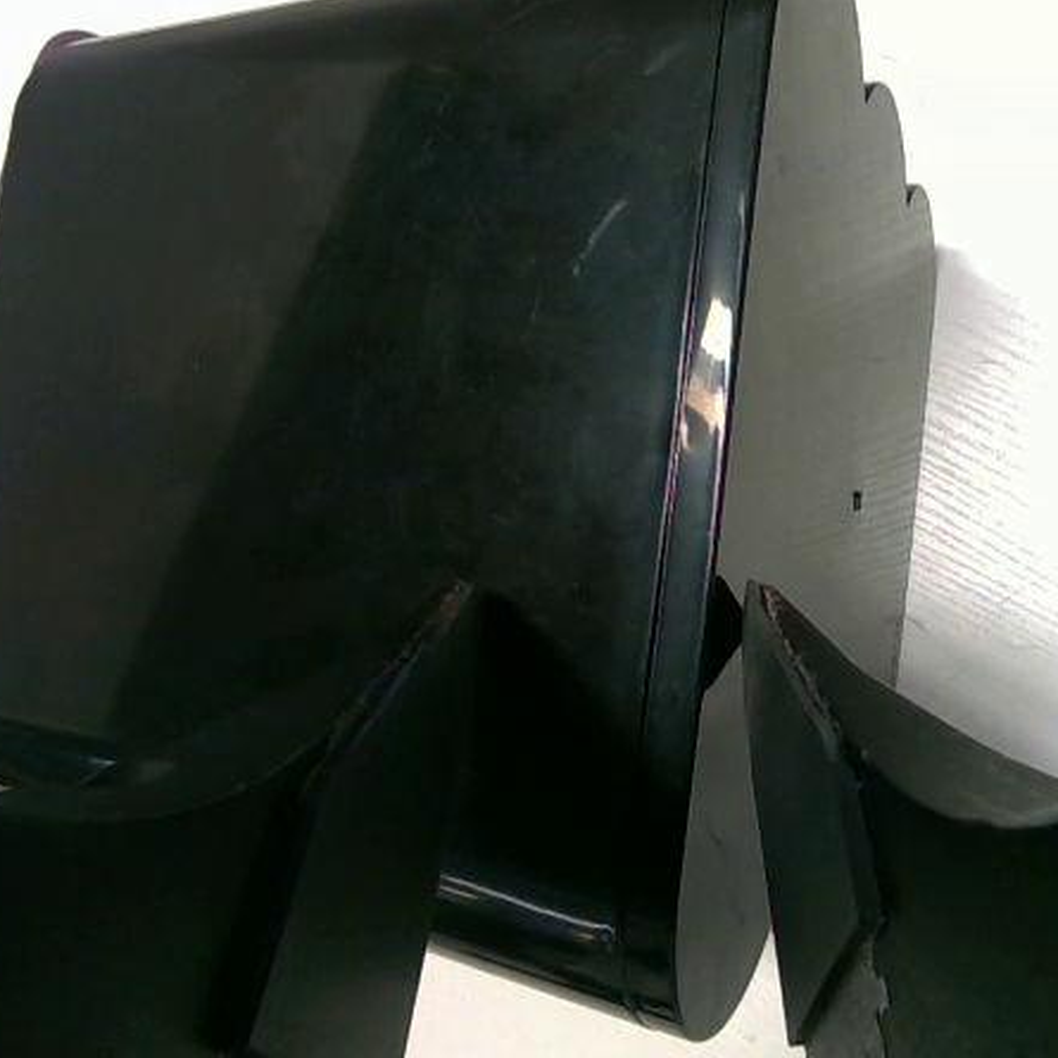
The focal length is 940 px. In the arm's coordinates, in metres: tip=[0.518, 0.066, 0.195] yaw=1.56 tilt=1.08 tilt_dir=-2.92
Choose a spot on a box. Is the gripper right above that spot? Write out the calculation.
Box: at (341, 298)
Going straight down, the gripper lands at: (610, 605)
Gap right in the image ≈ -0.052 m
Gap up in the image ≈ 0.056 m
Image right, in the arm's axes = (cos(yaw), sin(yaw)) = (cos(1.56), sin(1.56)) = (0.011, 1.000)
Image up, in the arm's axes = (-sin(yaw), cos(yaw)) = (-1.000, 0.011)
Move = gap right * image right + gap up * image up = -0.052 * (0.011, 1.000) + 0.056 * (-1.000, 0.011) = (-0.057, -0.051) m
Target = tip + move = (0.518, 0.066) + (-0.057, -0.051) = (0.461, 0.015) m
Length of the move = sqrt((-0.057)^2 + (-0.051)^2) = 0.076 m
Lined up (within 0.02 m)? 0.076 >= 0.02, so no
